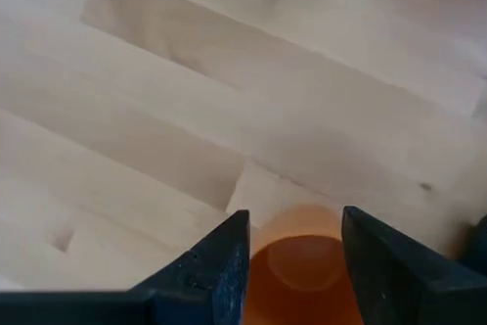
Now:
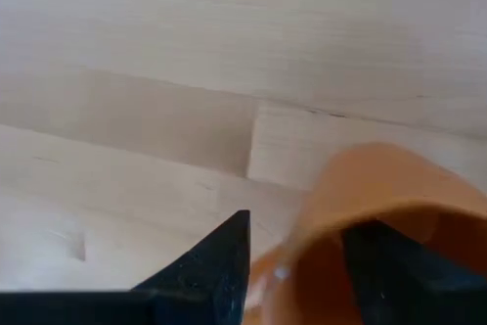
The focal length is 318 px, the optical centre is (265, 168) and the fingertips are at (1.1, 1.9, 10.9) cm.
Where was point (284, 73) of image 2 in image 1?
[265, 146]
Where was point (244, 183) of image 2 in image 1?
[222, 216]
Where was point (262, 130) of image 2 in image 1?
[244, 181]
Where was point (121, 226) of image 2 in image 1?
[111, 229]
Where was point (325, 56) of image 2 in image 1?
[294, 142]
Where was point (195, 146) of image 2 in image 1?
[192, 181]
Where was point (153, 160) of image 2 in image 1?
[155, 183]
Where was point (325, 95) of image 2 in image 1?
[289, 167]
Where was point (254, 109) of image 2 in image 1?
[242, 165]
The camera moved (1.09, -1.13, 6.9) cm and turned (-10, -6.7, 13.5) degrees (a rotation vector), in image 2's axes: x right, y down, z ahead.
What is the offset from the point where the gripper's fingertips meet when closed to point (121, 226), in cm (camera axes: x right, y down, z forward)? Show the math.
Match in image 1: (111, 229)
Lens distortion: small
Without the rotation = (111, 229) rotated by (10, 6.7, -13.5) degrees = (168, 199)
Disparity in x = 168 - 121 = 47 px
Pixels from centre = 168 - 265 = -97 px
Depth = (focal length * move right - pixels from centre * move ahead) / disparity = (318 * 1.09 - (-97) * 6.9) / 47 = (346.62 - (-669.3)) / 47 = 1015.92 / 47 = 21.6 cm
Right of the camera = (x - centre x) * depth / focal length = (121 - 265) * 21.6 / 318 = -9.8 cm
Down from the camera = (y - centre y) * depth / focal length = (226 - 168) * 21.6 / 318 = 3.9 cm
Offset = (right, down, depth) - fingertips = (-9.8, 3.9, 21.6) - (1.1, 1.9, 10.9) = (-10.9, 2.0, 10.7) cm
Between the fingers? no
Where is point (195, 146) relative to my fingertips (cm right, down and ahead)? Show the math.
Match in image 1: (192, 181)
Lens distortion: small
Without the rotation = (192, 181) rotated by (10, 6.7, -13.5) degrees = (228, 138)
Disparity in x = 228 - 195 = 33 px
Pixels from centre = 228 - 265 = -37 px
Depth = (focal length * move right - pixels from centre * move ahead) / disparity = (318 * 1.09 - (-37) * 6.9) / 33 = (346.62 - (-255.3)) / 33 = 601.92 / 33 = 18.2 cm
Right of the camera = (x - centre x) * depth / focal length = (195 - 265) * 18.2 / 318 = -4.0 cm
Down from the camera = (y - centre y) * depth / focal length = (146 - 168) * 18.2 / 318 = -1.3 cm
Offset = (right, down, depth) - fingertips = (-4.0, -1.3, 18.2) - (1.1, 1.9, 10.9) = (-5.1, -3.2, 7.3) cm
Between the fingers? no
